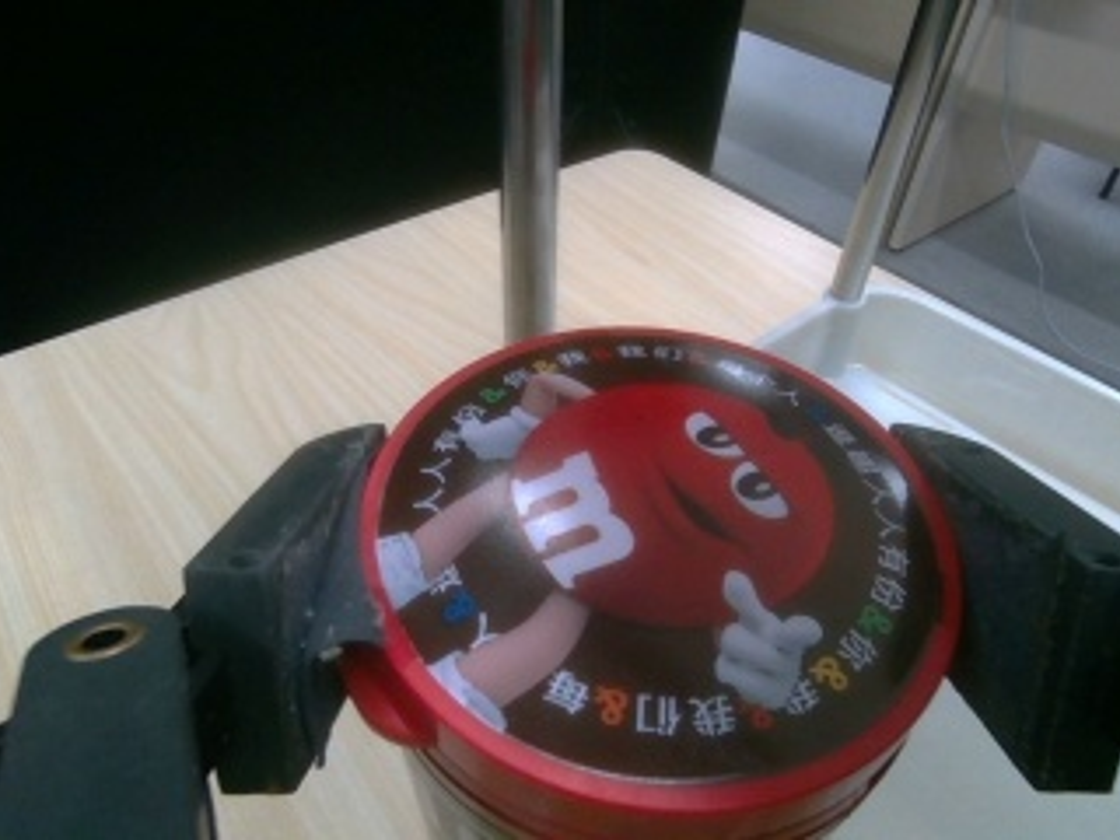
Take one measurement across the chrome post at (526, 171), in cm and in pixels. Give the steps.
Actual size ≈ 1.1 cm
Edge pixels: (502, 171), (558, 171)
Apparent size = 558 - 502 = 56 px
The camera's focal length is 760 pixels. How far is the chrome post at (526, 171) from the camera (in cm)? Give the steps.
Distance from the camera = focal length × actual size / apparent size = 760 × 1.1 / 56 = 14.9 cm
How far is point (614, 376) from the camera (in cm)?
9.4
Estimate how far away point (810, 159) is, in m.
2.00
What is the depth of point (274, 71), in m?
0.78
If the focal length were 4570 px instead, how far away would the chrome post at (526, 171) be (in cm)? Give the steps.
Distance from the camera = focal length × actual size / apparent size = 4570 × 1.1 / 56 = 89.8 cm
